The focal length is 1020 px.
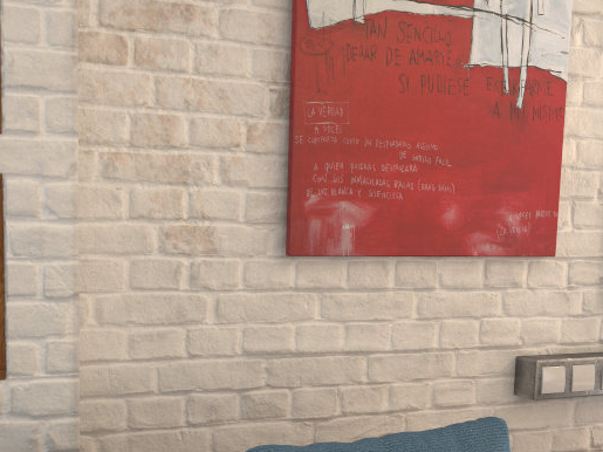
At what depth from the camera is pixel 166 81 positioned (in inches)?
84.6

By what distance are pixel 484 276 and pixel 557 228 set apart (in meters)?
0.25

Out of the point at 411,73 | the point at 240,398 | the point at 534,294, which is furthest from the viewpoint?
the point at 534,294

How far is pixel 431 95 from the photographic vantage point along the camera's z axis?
7.89ft

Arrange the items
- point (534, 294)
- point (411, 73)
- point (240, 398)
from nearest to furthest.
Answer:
point (240, 398) → point (411, 73) → point (534, 294)

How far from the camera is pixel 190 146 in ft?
7.13

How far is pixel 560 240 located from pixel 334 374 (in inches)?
28.1

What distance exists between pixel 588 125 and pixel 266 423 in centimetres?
113

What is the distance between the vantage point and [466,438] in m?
1.88

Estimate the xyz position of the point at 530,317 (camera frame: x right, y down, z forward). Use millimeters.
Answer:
(581, 236, 2606)

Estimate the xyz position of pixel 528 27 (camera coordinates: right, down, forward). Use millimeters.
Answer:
(534, -459, 2527)

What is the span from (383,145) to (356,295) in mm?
343

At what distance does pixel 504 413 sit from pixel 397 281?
478 mm

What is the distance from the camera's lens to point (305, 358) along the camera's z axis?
7.58ft

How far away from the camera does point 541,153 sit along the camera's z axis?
2.56m

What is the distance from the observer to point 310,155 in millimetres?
2266

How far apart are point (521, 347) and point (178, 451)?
944 mm

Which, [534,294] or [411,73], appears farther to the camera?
[534,294]

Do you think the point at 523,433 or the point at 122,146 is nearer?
the point at 122,146

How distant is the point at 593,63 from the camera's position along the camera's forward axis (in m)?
2.67

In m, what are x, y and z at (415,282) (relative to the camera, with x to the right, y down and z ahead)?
(0.27, 0.14, 2.44)

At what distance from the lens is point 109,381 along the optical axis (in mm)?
2098

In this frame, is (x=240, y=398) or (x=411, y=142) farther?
(x=411, y=142)
